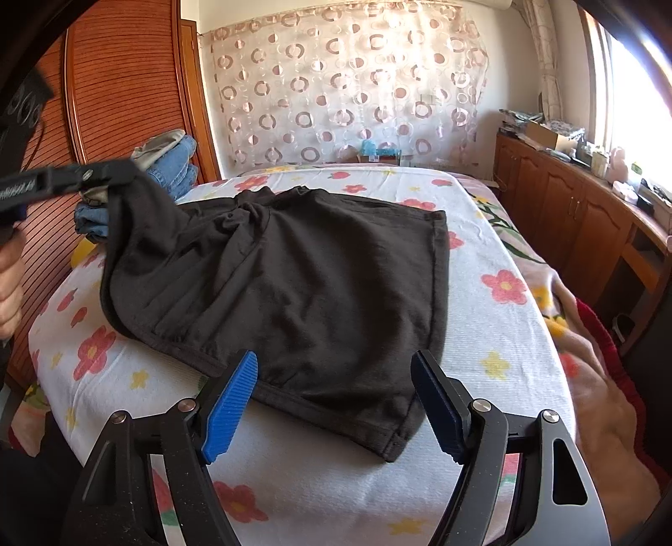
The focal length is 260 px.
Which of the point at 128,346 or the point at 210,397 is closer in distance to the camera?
the point at 210,397

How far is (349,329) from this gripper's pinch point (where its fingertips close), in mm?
19

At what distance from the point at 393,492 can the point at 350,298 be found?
10.0 cm

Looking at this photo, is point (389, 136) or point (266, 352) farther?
point (389, 136)

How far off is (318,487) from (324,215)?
0.600 feet

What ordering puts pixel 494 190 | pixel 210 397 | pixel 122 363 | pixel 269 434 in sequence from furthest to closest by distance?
pixel 494 190 > pixel 122 363 > pixel 269 434 > pixel 210 397

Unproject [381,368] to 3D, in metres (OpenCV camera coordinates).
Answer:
(0.020, 0.033, 0.107)

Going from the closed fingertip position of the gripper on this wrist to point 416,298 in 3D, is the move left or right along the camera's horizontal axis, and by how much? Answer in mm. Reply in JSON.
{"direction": "right", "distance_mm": 44}

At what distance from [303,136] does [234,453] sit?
221.4 cm

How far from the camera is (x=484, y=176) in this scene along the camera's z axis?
1772mm

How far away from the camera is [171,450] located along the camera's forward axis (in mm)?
49

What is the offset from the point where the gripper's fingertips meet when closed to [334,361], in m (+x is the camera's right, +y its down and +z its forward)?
(-0.001, -0.005, -0.017)

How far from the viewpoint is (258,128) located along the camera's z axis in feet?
6.084

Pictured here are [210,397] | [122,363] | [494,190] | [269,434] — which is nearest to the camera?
[210,397]

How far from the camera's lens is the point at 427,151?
69.56 inches

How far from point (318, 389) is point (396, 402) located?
0.032 metres

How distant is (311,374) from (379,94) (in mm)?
2124

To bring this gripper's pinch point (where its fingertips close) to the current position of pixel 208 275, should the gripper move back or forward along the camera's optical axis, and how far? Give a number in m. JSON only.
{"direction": "forward", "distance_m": 0.033}

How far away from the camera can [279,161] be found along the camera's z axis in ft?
6.669

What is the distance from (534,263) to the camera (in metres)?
0.540

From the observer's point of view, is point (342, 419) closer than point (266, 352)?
Yes

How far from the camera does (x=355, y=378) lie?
0.342 ft

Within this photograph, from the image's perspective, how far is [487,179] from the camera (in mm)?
1780

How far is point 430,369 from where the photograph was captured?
8.8 cm

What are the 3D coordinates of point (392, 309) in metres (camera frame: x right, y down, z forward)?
(0.030, 0.010, 0.133)

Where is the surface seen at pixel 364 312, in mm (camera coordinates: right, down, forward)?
(16, 12, 135)

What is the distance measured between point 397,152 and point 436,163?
0.333 metres
